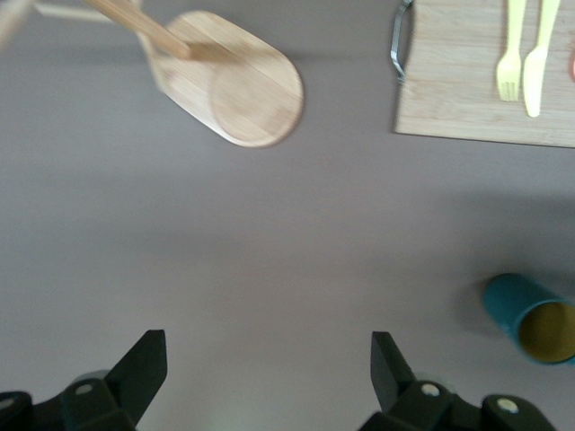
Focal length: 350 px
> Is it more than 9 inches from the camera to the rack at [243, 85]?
Yes.
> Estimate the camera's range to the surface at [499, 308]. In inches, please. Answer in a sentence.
Looking through the camera, the surface at [499, 308] is about 17.4 inches away.
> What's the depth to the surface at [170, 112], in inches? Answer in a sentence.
The camera sees the surface at [170, 112] at a depth of 20.0 inches.
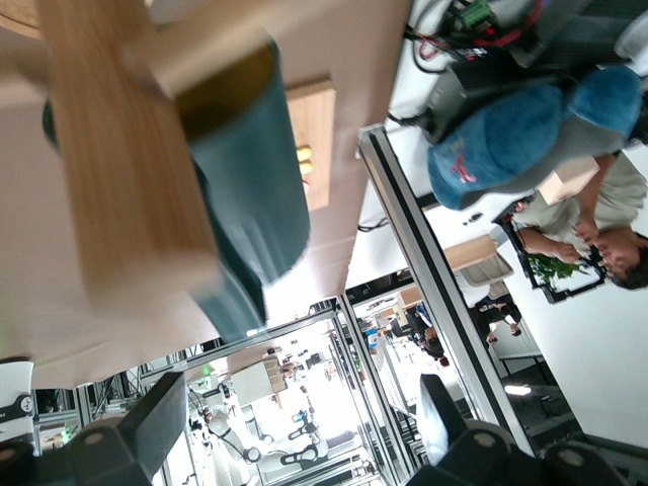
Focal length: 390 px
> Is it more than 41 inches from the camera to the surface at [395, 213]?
No.
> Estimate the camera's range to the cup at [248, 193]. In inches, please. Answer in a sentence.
Looking through the camera, the cup at [248, 193] is about 5.0 inches away.
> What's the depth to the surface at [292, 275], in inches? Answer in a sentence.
The camera sees the surface at [292, 275] at a depth of 48.0 inches.
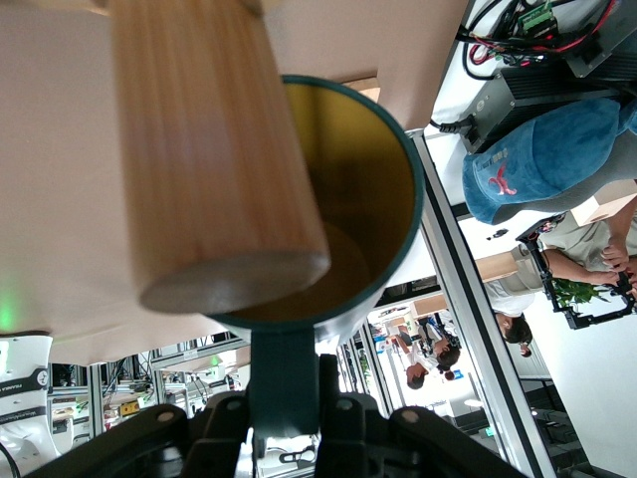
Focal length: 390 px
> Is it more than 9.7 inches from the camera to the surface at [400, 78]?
Yes.
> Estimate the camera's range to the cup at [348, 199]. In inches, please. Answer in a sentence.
Looking through the camera, the cup at [348, 199] is about 6.7 inches away.
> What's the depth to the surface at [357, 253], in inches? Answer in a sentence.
The camera sees the surface at [357, 253] at a depth of 7.6 inches.
